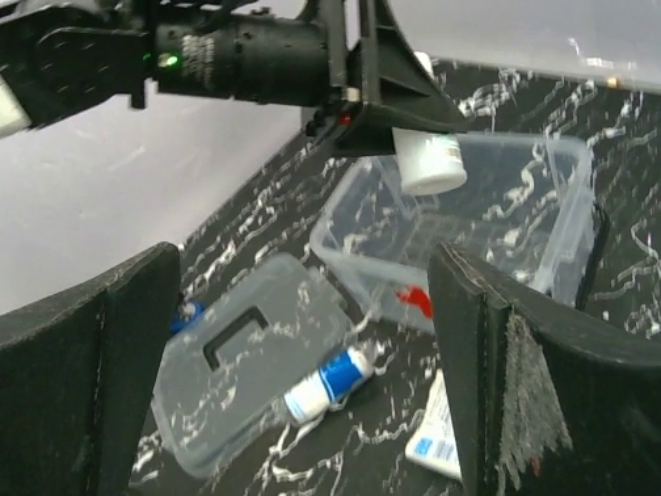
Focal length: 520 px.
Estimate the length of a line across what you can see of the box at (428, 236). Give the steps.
Real span ≈ 22.7 cm
Opposite edges: (319, 256), (593, 206)
Span in the image = √((593 - 319)² + (256 - 206)²) = 279 px
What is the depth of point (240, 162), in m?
0.832
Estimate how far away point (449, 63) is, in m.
0.802
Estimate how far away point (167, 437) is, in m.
0.535
